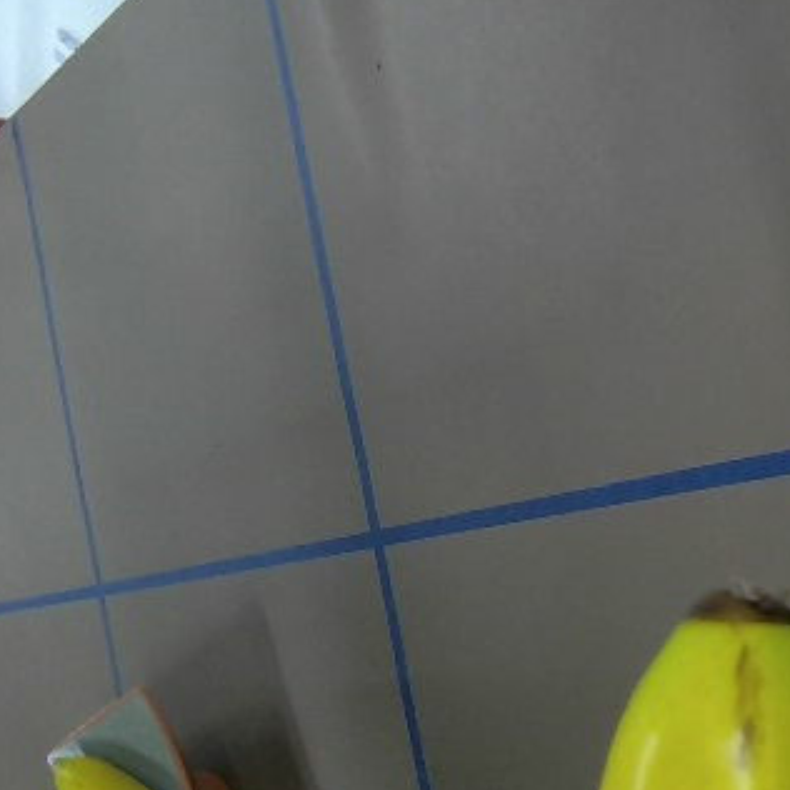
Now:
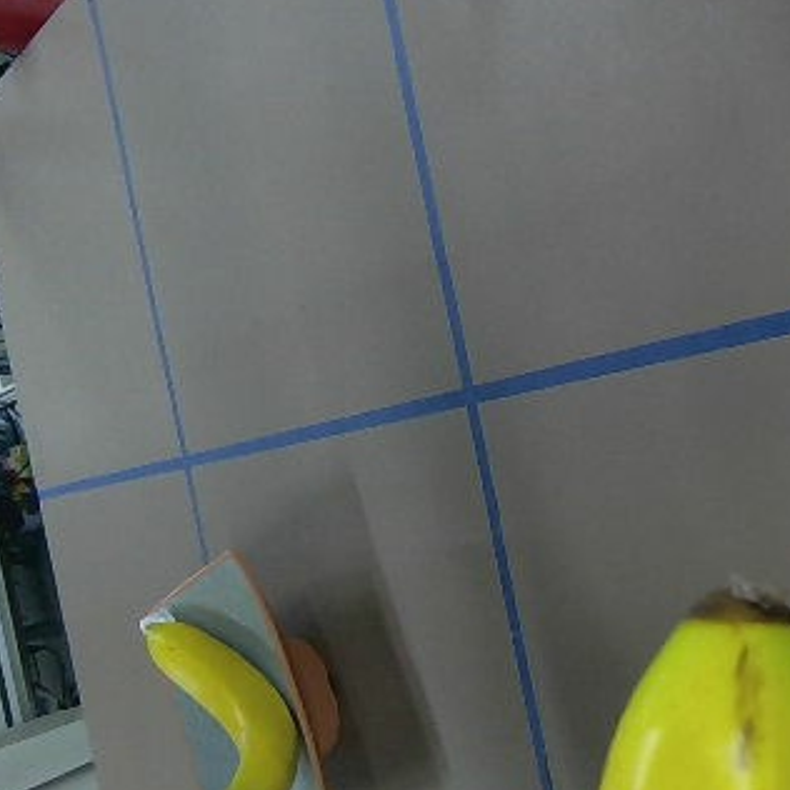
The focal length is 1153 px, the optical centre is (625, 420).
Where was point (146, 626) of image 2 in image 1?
[53, 760]
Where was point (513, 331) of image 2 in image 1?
[418, 478]
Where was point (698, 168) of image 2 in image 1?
[587, 336]
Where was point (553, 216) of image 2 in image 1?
[455, 372]
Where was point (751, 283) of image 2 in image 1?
[636, 445]
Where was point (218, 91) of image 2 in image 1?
[139, 233]
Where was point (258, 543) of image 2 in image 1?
[171, 675]
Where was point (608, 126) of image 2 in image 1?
[505, 292]
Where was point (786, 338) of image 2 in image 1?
[669, 499]
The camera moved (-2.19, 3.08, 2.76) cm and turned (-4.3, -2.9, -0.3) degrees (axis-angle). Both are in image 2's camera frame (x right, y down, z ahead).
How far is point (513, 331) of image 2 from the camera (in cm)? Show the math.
Same point in image 1: (418, 478)
Lens distortion: small
Without the rotation = (418, 478) rotated by (4.3, 2.9, 0.3) degrees = (478, 390)
Parallax in y = 390 - 331 = 59 px
Pixels from centre = 390 - 420 = -30 px
Depth = (focal length · move down - pixels from centre · move ahead) / parallax = (1153 · 3.08 - (-30) · 2.76) / 59 = (3551.24 - (-82.8)) / 59 = 3634.04 / 59 = 61.6 cm
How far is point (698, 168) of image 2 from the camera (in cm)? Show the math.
Same point in image 1: (587, 336)
Lens distortion: small
Without the rotation = (587, 336) rotated by (4.3, 2.9, 0.3) degrees = (646, 248)
Parallax in y = 248 - 168 = 80 px
Pixels from centre = 248 - 420 = -172 px
Depth = (focal length · move down - pixels from centre · move ahead) / parallax = (1153 · 3.08 - (-172) · 2.76) / 80 = (3551.24 - (-474.72)) / 80 = 4025.96 / 80 = 50.3 cm
